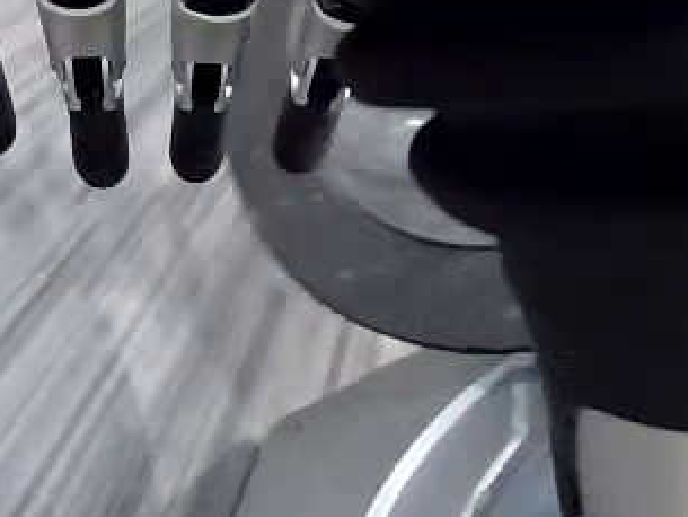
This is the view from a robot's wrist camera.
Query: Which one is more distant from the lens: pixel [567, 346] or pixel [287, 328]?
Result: Pixel [287, 328].
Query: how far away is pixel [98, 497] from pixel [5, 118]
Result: 502 millimetres.
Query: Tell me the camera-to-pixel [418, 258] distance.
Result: 494 millimetres.
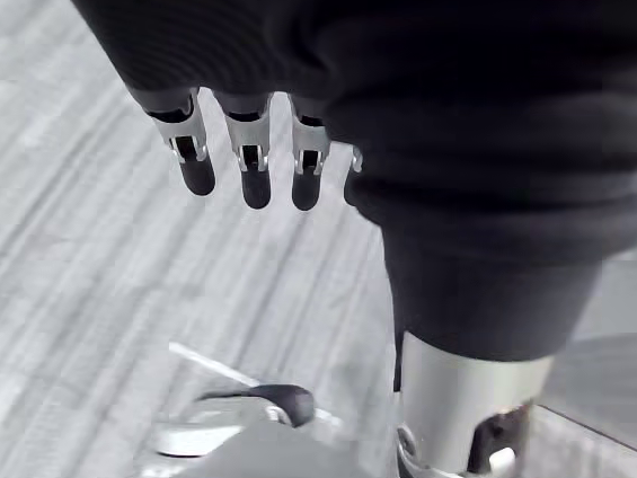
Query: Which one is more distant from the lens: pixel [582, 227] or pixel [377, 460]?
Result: Pixel [377, 460].
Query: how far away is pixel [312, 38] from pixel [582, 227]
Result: 60 millimetres.
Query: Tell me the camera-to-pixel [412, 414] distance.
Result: 121 millimetres.
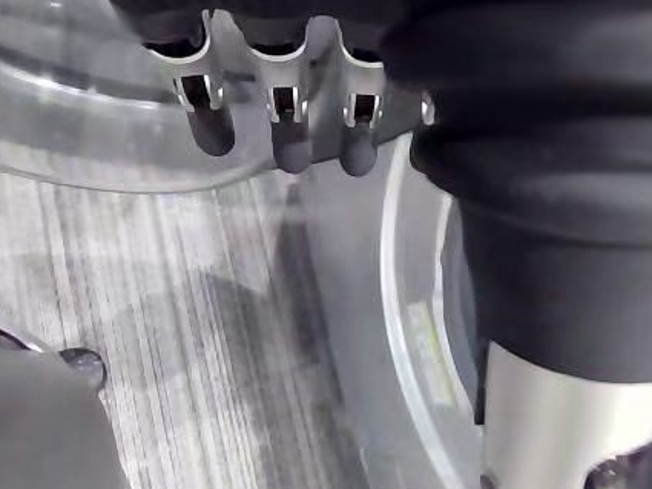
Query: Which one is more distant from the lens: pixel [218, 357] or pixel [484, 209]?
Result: Pixel [218, 357].
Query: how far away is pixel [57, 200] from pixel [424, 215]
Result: 463 millimetres.
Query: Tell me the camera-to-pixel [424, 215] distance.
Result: 384 millimetres.
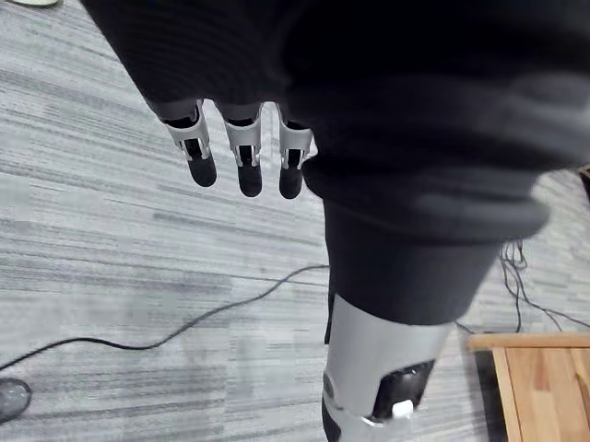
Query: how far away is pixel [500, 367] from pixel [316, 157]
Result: 1055 millimetres.
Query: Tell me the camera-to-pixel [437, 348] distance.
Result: 74 millimetres.
